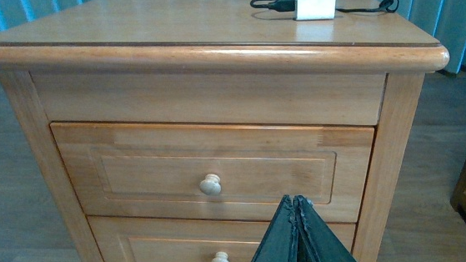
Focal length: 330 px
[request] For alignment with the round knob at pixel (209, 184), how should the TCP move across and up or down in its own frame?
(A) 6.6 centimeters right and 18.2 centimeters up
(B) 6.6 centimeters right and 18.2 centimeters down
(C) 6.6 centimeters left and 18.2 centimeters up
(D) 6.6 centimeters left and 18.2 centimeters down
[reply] (D)
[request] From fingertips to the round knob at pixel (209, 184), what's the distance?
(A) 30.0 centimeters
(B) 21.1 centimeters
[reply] (A)
